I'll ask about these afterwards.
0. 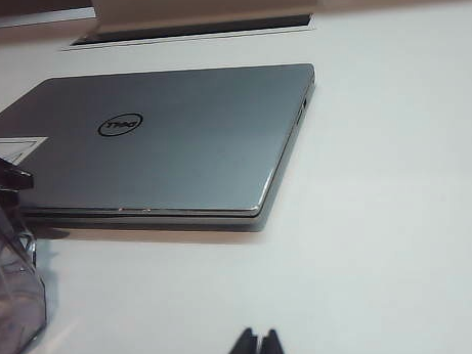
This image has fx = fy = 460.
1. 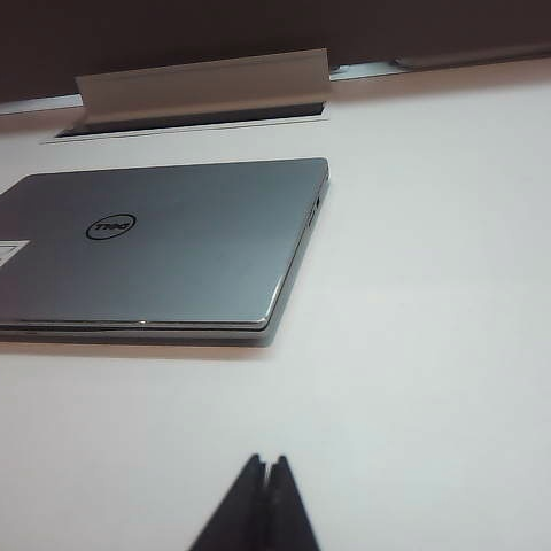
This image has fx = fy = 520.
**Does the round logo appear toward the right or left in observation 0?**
Left

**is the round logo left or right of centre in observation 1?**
Left

